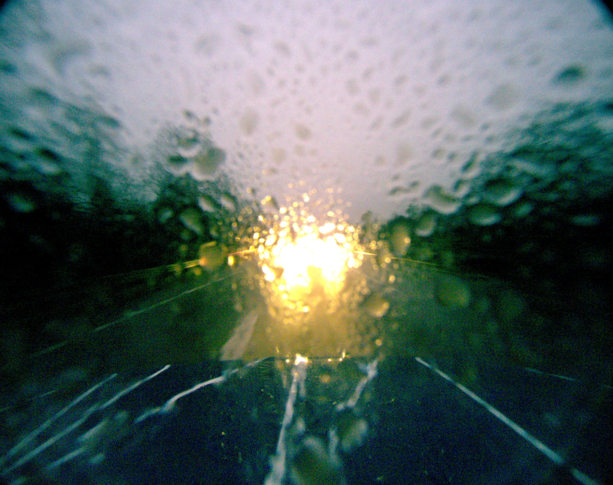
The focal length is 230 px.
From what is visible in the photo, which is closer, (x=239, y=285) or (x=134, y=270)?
(x=239, y=285)

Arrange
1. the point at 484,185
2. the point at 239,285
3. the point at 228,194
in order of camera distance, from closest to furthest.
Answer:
the point at 239,285, the point at 484,185, the point at 228,194

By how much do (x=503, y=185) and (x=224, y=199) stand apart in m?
61.5

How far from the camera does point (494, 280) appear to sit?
8.55 metres

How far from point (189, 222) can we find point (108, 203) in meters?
7.71

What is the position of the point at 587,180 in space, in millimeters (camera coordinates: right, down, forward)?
(29642, -6504, 24290)

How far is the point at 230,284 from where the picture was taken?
9.16m

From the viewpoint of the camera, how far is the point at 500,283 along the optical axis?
7.81 meters

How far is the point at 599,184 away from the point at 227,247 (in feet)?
153

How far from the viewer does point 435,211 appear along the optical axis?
41.6ft

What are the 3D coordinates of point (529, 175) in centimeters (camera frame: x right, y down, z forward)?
(2834, -846, 2920)

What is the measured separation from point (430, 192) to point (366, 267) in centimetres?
536

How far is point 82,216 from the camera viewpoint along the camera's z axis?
29593 millimetres

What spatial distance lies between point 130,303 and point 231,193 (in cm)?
6270

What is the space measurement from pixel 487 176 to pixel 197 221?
1807 inches

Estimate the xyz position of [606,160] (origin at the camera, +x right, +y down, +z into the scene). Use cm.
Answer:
(2789, -757, 2149)

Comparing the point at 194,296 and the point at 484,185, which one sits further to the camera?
the point at 484,185

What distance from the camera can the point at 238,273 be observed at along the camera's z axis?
12094mm

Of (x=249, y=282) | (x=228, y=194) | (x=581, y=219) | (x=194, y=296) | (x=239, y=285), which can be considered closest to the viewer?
(x=194, y=296)

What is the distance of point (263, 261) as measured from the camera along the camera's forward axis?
63.0ft

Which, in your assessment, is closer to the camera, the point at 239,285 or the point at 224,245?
the point at 239,285

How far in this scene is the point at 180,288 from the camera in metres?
8.60

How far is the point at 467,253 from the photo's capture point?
11.2 meters
